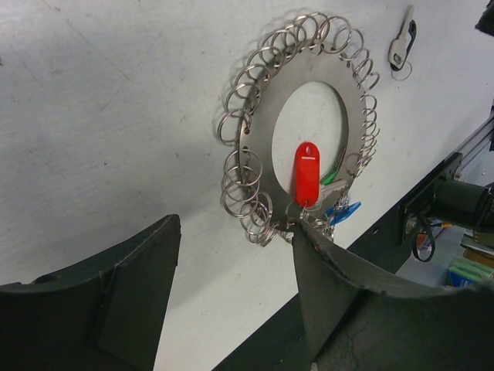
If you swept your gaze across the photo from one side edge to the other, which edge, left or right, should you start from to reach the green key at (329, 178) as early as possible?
Right
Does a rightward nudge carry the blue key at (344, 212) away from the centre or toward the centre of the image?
Away from the centre
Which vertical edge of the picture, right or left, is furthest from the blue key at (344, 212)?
Left
